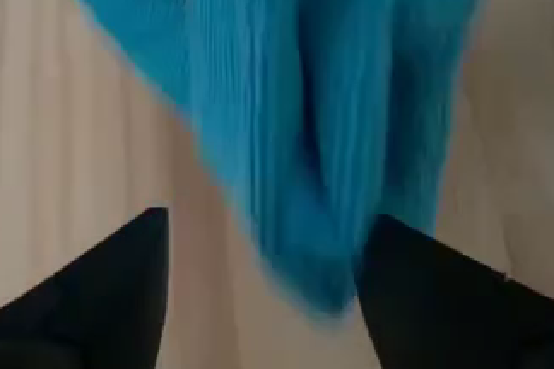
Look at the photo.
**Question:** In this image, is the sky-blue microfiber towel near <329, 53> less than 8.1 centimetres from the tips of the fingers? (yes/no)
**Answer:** yes

